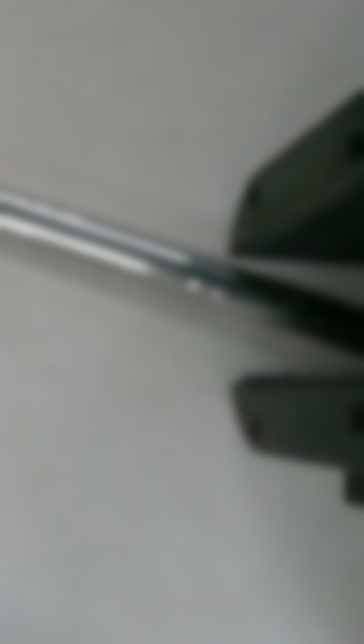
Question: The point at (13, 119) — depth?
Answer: Approx. 0.111 m

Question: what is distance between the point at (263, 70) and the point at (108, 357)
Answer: Approx. 0.044 m

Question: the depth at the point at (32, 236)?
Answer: Approx. 0.109 m

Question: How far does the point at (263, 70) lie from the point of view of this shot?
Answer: Approx. 0.112 m

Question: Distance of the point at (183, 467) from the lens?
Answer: Approx. 0.106 m

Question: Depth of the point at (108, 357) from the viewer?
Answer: Approx. 0.108 m

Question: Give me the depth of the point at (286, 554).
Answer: Approx. 0.105 m

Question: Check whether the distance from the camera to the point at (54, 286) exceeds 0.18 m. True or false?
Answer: False

